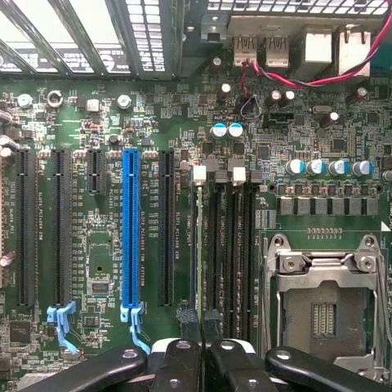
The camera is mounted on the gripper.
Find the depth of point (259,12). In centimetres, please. Maybe 15.8cm.
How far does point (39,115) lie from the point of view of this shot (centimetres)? The depth is 18.6cm.
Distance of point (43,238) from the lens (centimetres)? Estimated at 18.7cm.
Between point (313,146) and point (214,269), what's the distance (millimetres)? roughly 96mm
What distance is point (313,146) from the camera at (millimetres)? The depth is 198mm.
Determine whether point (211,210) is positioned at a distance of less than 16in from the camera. Yep.
